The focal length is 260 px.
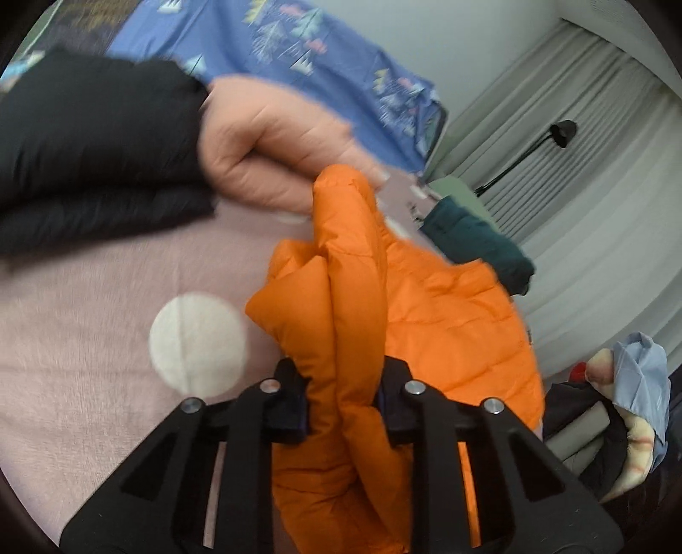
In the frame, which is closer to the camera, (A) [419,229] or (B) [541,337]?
(A) [419,229]

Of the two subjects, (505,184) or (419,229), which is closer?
(419,229)

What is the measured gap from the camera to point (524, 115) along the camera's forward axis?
3.419ft

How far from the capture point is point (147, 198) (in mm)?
159

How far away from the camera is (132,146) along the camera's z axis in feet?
0.416

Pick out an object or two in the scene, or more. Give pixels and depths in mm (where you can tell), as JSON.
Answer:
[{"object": "orange puffer jacket", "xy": [448, 324]}, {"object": "blue patterned cloth", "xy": [299, 51], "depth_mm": 689}, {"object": "dark green garment", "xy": [482, 243], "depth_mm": 508}, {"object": "black lamp", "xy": [563, 132]}, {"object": "pink bed sheet", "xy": [85, 307]}]

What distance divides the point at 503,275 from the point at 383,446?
0.520 meters

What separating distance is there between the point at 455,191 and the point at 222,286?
1330 millimetres

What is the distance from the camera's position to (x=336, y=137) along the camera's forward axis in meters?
0.268

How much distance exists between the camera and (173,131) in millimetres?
160

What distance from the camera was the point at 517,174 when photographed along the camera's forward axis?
1118 millimetres

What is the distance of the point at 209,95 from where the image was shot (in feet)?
0.657

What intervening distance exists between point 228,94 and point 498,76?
1.867 meters

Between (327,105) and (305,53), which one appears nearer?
(305,53)

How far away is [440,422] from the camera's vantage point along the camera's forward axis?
2.41 inches

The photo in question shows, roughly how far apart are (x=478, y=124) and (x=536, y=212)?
69.1 centimetres

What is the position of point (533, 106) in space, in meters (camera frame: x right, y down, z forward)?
(1.121, -0.971, 0.987)

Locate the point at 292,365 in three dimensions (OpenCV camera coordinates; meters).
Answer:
(-0.019, 0.036, 0.097)
